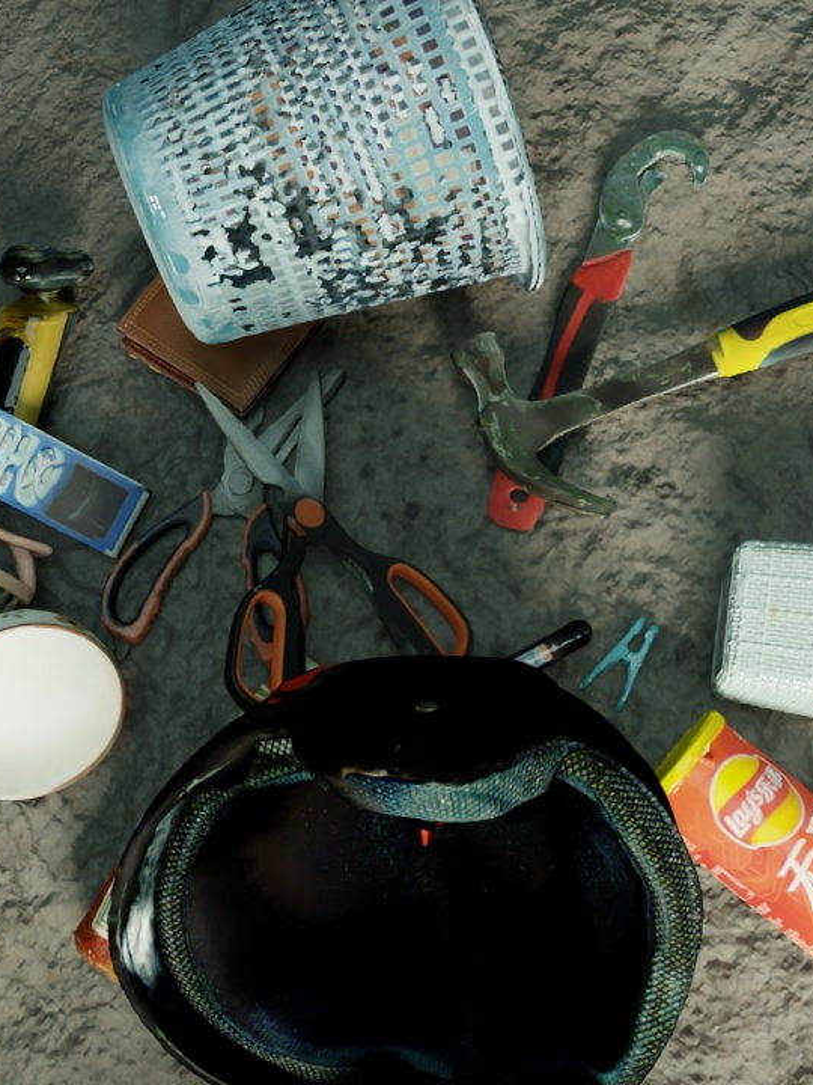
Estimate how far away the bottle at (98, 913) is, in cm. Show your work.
Opposite edges: (311, 666), (102, 975)
True span across the view ≈ 21.1 cm
Span in the image = √((311 − 102)² + (975 − 666)²) = 373 px
Focal length ≈ 1380 px
Depth = focal length × true span ÷ span in the image = 1380 × 21.1 ÷ 373 = 78.1 cm
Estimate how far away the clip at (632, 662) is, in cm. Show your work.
Opposite edges: (646, 615), (616, 711)
True span across the view ≈ 5.7 cm
Span in the image = √((646 − 616)² + (711 − 615)²) = 101 px
Depth = focal length × true span ÷ span in the image = 1380 × 5.7 ÷ 101 = 77.9 cm
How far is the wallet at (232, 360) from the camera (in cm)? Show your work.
Opposite edges: (119, 321), (285, 369)
True span across the view ≈ 10.7 cm
Span in the image = √((285 − 119)² + (369 − 321)²) = 173 px
Depth = focal length × true span ÷ span in the image = 1380 × 10.7 ÷ 173 = 85.4 cm
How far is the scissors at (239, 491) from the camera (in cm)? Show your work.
Opposite edges: (339, 370), (112, 634)
True span across the view ≈ 21.3 cm
Span in the image = √((339 − 112)² + (634 − 370)²) = 348 px
Depth = focal length × true span ÷ span in the image = 1380 × 21.3 ÷ 348 = 84.5 cm
